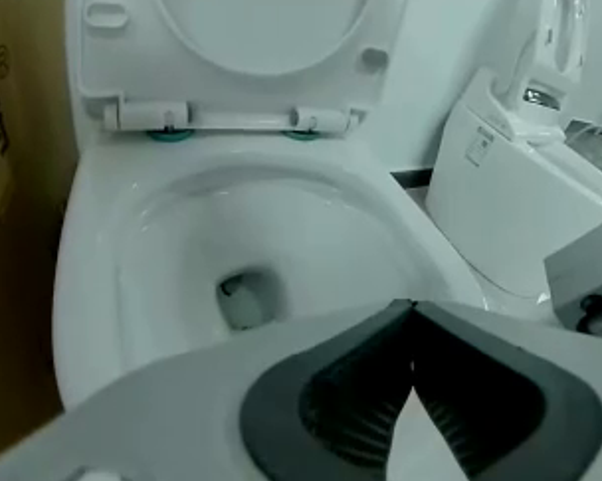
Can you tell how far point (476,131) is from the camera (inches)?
26.0 inches
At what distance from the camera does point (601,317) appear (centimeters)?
10.5 centimeters
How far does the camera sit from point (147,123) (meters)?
0.304 meters
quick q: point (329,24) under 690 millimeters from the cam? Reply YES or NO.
YES
